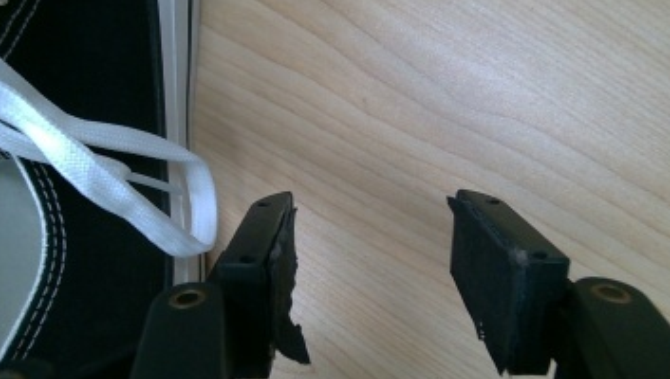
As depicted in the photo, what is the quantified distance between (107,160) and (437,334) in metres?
0.131

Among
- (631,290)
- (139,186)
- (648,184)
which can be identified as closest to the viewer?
(631,290)

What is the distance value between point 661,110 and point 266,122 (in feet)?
0.508

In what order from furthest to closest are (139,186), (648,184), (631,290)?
(648,184)
(139,186)
(631,290)

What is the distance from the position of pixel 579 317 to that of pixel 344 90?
123mm

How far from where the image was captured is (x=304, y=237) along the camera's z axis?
16.6 centimetres

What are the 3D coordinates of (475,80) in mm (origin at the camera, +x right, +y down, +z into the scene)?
(56, -43, 163)

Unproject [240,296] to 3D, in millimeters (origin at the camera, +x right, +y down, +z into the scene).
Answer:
(-17, 19, 72)

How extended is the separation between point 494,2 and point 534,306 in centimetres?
13.4

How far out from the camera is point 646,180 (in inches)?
6.19

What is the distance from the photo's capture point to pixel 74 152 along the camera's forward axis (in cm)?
9.2

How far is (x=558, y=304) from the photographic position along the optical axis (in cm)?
7.2

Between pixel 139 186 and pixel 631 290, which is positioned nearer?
pixel 631 290

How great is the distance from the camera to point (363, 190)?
16.5cm

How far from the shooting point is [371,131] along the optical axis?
0.165 metres

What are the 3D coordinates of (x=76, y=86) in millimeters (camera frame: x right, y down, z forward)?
(-77, -31, 123)

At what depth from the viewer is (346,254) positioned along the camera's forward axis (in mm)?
165

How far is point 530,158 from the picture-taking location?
16.1cm

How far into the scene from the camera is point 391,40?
0.165 m

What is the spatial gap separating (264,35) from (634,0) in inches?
5.76

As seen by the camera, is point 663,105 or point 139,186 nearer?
point 139,186

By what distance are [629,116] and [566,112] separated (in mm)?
24

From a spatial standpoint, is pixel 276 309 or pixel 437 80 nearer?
pixel 276 309
